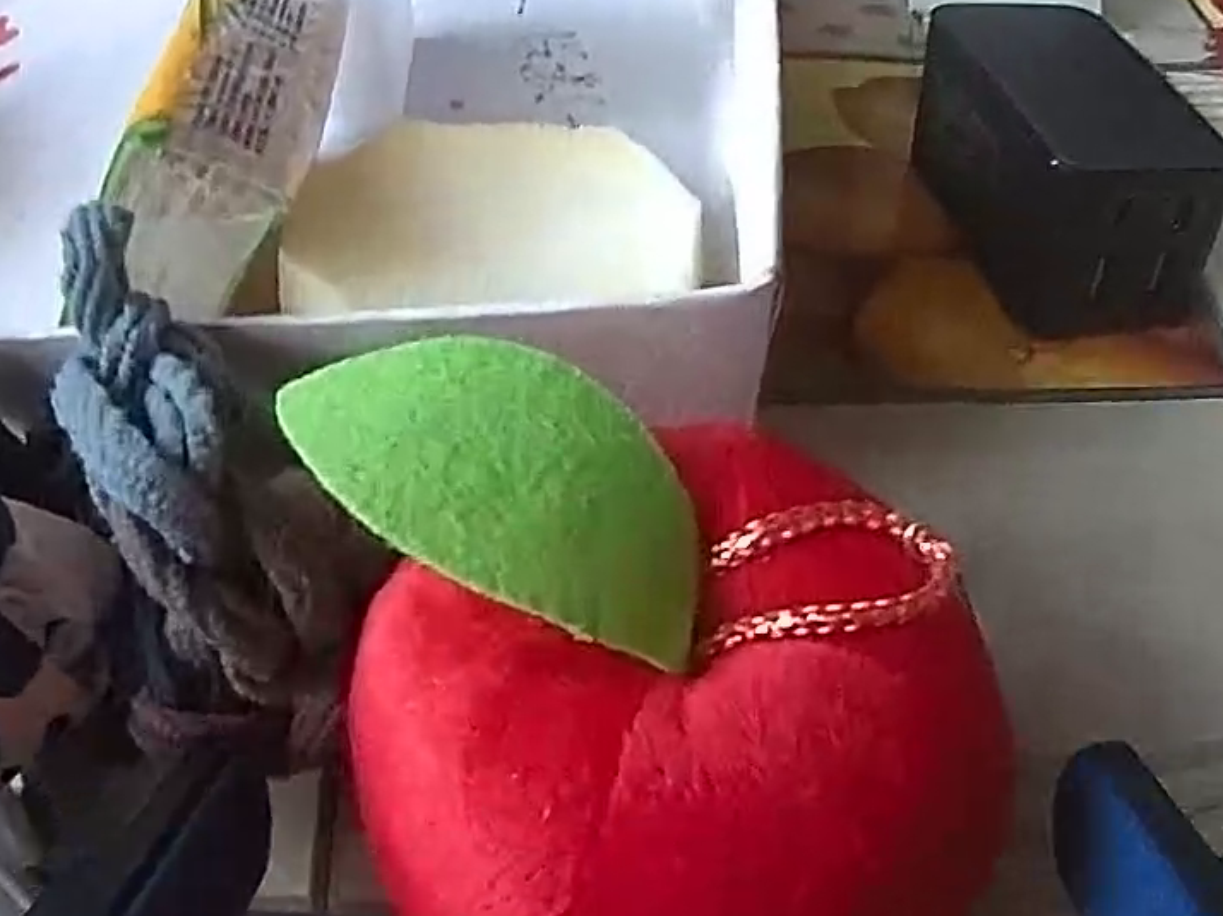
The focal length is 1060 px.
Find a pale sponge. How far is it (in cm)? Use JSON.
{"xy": [439, 211], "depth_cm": 15.8}
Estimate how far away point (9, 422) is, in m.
0.124
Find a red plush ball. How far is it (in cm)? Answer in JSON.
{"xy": [668, 884], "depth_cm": 8.1}
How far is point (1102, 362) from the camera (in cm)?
18.0
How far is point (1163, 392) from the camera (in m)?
0.175
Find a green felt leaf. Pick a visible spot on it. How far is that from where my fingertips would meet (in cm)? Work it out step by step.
Where the fingertips would meet: at (670, 751), depth ≈ 12.9 cm
Green felt leaf: at (487, 459), depth ≈ 9.4 cm
Ahead = object depth − fingertip depth = 9.4 − 12.9 = -3.5 cm
Right of the fingertips ≈ -1.7 cm
Down from the fingertips ≈ -3.6 cm
Total distance = √(ahead² + right² + down²) = √((-3.5)² + (-1.7)² + (-3.6)²) = 5.3 cm
